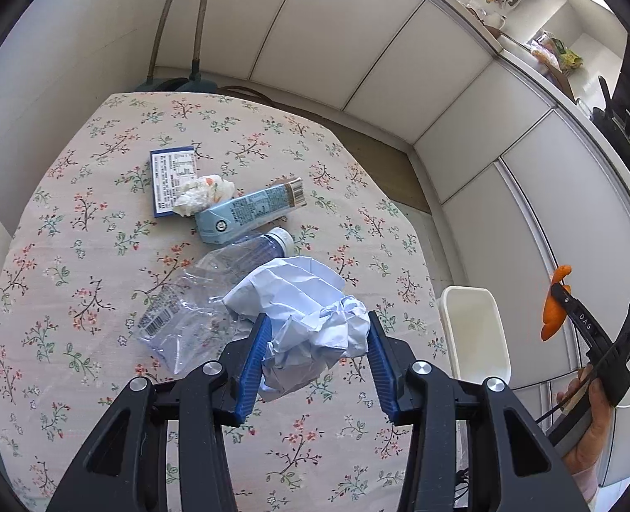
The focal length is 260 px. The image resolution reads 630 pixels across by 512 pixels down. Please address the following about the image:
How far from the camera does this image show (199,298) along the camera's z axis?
205mm

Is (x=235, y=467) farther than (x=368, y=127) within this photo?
No

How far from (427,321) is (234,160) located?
0.364 metres

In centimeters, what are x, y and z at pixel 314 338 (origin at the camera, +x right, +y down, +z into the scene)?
(0.0, 3.0, 9.1)

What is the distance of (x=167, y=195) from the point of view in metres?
0.243

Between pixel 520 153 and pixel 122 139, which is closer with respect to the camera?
pixel 122 139

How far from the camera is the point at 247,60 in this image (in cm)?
71.1

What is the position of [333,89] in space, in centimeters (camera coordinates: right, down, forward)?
(6.9, -65.9, 86.2)

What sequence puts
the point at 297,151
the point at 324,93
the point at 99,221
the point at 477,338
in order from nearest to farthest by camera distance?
the point at 99,221 → the point at 297,151 → the point at 477,338 → the point at 324,93

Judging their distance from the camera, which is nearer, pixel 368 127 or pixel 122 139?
pixel 122 139

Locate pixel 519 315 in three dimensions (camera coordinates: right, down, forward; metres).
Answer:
(0.615, 0.178, 0.576)

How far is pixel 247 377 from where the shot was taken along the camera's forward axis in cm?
7.4

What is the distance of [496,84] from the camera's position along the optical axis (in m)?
0.652

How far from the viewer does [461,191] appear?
84.9 centimetres

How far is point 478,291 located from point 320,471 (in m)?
0.462

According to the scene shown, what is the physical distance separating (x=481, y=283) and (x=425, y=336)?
559 millimetres

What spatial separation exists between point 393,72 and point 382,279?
0.889 m

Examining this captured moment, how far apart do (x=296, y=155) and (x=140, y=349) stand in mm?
344

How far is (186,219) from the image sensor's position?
10.38 inches

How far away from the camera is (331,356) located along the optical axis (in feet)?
0.307

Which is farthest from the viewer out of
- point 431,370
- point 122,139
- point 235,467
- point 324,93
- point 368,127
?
point 368,127

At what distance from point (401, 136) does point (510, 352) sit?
3.343 feet

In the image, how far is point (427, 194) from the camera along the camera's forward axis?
1066 mm
